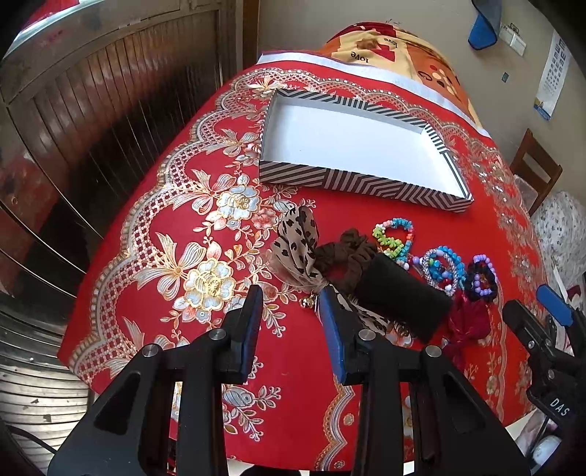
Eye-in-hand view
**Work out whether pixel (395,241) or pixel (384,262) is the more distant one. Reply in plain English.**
Pixel (395,241) is further.

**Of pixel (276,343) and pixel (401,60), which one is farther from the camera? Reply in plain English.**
Pixel (401,60) is further.

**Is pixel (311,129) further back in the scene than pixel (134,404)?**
yes

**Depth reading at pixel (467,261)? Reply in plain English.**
Maybe 25.1 cm.

